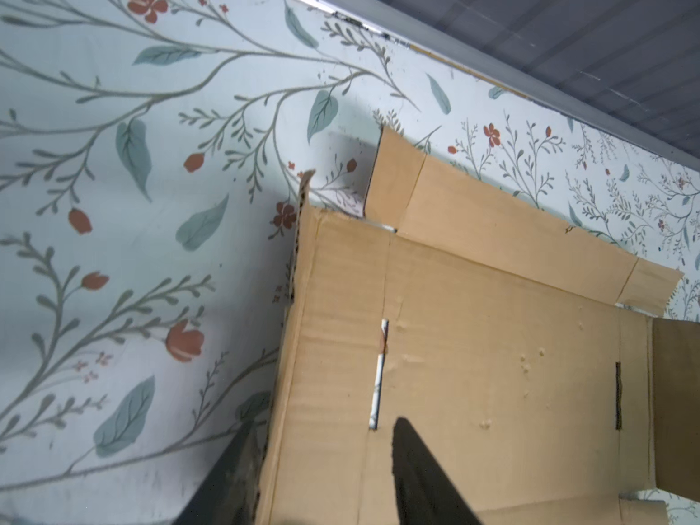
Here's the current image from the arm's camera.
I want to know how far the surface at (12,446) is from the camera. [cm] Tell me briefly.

9.9 cm or so.

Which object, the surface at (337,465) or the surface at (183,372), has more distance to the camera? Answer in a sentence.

The surface at (337,465) is further.

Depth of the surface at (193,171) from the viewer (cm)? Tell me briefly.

13.8 cm or so.

